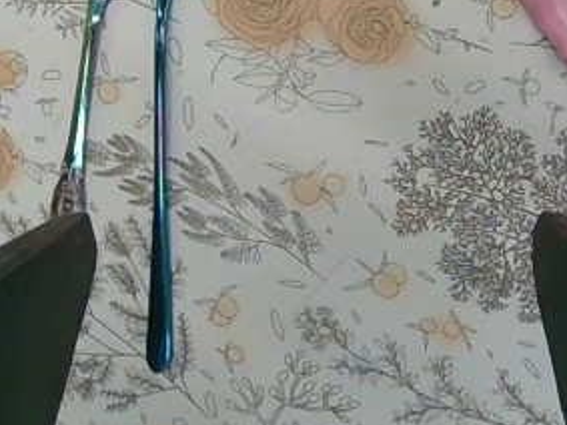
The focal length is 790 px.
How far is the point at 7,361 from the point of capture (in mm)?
113

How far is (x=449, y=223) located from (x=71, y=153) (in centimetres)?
15.6

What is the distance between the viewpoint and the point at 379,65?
0.288 meters

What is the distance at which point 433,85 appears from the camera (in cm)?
28.5

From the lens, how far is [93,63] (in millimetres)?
315

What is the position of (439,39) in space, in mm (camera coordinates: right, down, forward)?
(57, -63, 280)

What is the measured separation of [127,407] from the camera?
1.150 ft

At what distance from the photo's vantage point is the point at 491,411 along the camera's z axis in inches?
12.25

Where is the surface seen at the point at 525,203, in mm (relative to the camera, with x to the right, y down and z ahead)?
(89, -4, 288)

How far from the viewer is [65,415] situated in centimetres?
35.9

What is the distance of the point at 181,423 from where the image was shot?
34.6 centimetres

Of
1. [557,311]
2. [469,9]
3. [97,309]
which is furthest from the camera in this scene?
[97,309]

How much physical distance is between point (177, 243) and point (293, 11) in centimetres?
10.5

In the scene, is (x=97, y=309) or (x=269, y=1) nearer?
(x=269, y=1)

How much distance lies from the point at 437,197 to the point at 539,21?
0.074m

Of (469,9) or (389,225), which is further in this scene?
(389,225)

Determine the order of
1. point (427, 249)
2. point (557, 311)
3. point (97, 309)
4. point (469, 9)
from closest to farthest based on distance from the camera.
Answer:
point (557, 311) < point (469, 9) < point (427, 249) < point (97, 309)

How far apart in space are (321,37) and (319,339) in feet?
0.393

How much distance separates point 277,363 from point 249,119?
0.100m

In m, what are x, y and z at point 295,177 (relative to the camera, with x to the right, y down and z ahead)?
(0.005, -0.014, 0.307)

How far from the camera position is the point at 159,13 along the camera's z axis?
0.302 metres

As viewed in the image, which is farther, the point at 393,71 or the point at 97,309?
the point at 97,309

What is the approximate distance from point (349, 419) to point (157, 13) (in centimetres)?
17.9
